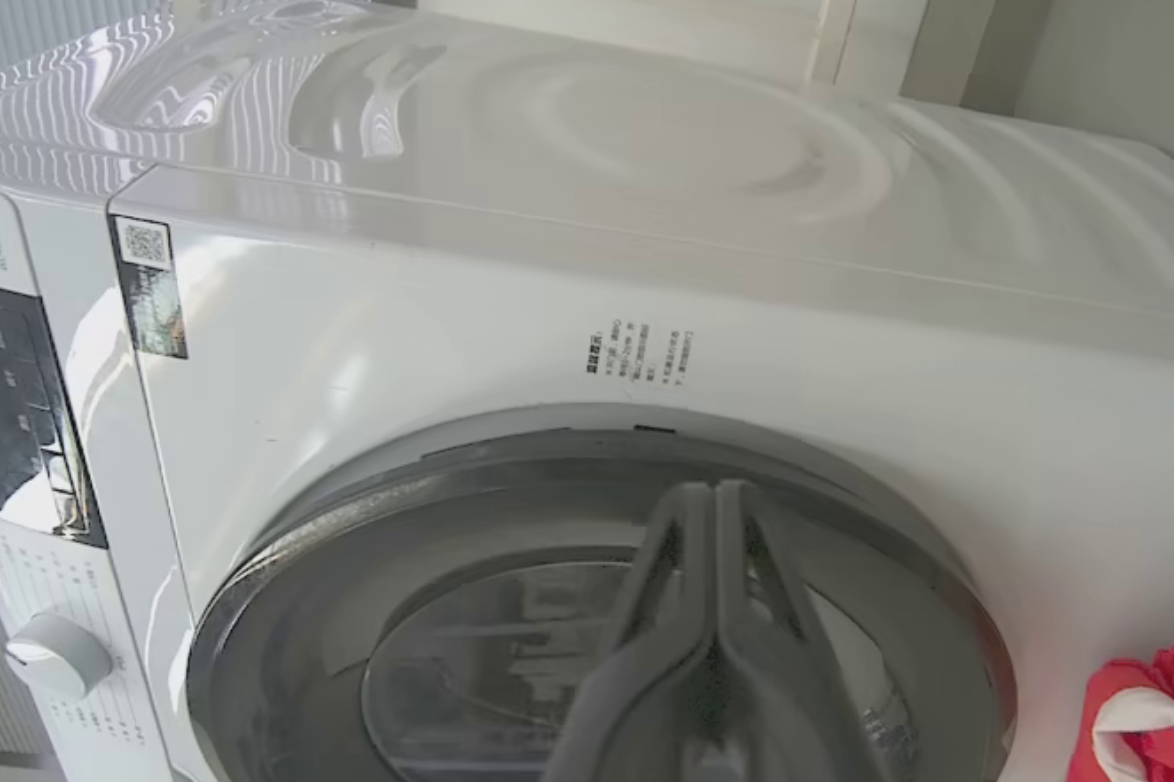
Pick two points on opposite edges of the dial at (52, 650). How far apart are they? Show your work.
True size ≈ 5.6 cm
Endpoints: (28, 621), (88, 694)
Apparent size = √((88 - 28)² + (694 - 621)²) = 94 px
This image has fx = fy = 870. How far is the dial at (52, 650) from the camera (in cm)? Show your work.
Depth = focal length × true size / apparent size = 870 × 5.6 / 94 = 51.8 cm
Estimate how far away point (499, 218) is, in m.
0.423
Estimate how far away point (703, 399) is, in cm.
41.0
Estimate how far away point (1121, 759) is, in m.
0.470
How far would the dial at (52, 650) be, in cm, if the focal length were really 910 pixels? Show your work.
Depth = focal length × true size / apparent size = 910 × 5.6 / 94 = 54.2 cm
